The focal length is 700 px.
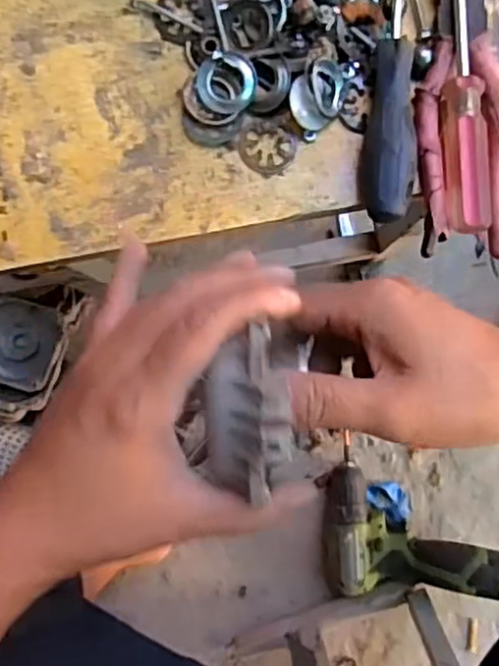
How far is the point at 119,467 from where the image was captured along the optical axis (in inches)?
11.20

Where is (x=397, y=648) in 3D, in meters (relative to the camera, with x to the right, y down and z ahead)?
(0.176, 0.371, 0.824)

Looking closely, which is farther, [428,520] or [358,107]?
[428,520]

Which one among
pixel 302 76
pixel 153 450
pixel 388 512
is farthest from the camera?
pixel 388 512

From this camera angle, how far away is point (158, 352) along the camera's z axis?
0.283 m

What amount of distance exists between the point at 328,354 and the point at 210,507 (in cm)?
9.5

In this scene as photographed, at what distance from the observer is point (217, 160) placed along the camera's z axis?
0.391 metres

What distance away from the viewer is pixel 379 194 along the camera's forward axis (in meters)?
0.365

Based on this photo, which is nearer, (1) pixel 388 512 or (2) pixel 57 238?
(2) pixel 57 238

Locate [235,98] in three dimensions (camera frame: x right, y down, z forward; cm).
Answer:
(-0.7, -13.1, 38.6)

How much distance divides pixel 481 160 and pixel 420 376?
15.4 centimetres

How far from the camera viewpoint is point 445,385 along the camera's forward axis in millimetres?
276

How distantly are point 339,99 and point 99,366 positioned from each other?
205 mm

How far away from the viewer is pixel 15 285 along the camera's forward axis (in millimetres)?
712

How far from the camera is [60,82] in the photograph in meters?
0.393

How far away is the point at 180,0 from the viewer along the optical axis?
1.284 ft

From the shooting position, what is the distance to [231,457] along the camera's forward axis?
0.285 meters

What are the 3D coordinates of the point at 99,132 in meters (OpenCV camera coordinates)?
(-0.082, -0.112, 0.393)

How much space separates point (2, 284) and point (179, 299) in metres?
0.467

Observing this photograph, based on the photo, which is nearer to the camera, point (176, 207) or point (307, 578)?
point (176, 207)

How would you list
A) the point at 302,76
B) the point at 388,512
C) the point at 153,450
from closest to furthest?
the point at 153,450 < the point at 302,76 < the point at 388,512

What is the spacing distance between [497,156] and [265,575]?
608 millimetres

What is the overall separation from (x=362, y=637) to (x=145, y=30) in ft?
2.290
